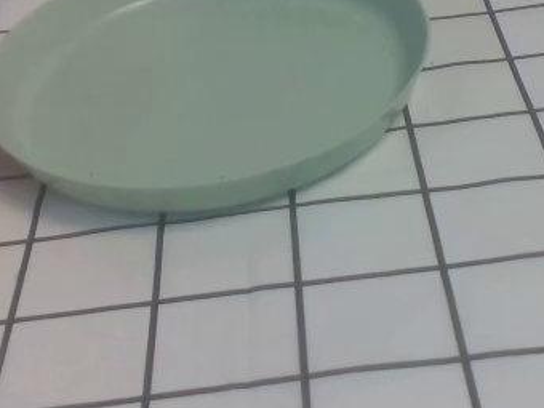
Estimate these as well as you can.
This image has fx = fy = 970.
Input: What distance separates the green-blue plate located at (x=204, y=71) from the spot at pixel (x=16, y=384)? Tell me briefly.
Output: approx 0.173 m
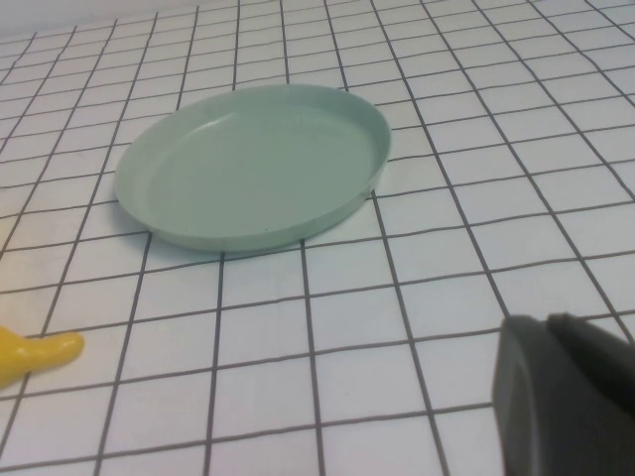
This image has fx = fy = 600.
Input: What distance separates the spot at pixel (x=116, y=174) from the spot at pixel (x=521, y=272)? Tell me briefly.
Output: approx 0.269 m
